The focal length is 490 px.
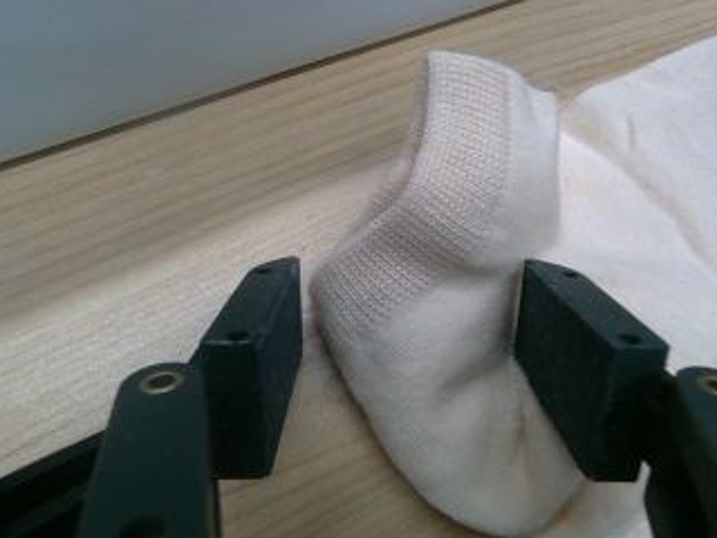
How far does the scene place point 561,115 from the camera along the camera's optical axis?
0.492 feet

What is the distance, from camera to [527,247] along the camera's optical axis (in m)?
0.097

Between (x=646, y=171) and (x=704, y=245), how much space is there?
27 millimetres

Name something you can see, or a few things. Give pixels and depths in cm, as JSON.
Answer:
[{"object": "sock", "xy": [447, 341], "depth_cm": 10.5}, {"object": "organiser tray", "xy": [113, 68], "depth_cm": 11.7}]

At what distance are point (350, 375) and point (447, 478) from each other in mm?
29

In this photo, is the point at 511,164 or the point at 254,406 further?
the point at 511,164

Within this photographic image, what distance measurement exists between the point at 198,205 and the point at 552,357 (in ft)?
0.303

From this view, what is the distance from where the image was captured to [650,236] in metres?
0.131

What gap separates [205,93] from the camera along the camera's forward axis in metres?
0.139

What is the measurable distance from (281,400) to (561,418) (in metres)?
0.047

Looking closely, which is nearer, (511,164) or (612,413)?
(612,413)

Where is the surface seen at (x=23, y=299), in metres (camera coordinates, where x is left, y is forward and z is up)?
(0.077, 0.112, -0.007)

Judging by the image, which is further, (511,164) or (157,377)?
(511,164)

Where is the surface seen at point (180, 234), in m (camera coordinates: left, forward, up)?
(0.044, 0.122, 0.009)

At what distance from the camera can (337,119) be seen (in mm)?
144

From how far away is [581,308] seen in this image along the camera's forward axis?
0.077 metres

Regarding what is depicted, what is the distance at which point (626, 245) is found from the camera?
0.423 ft

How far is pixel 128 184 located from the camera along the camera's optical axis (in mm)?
128
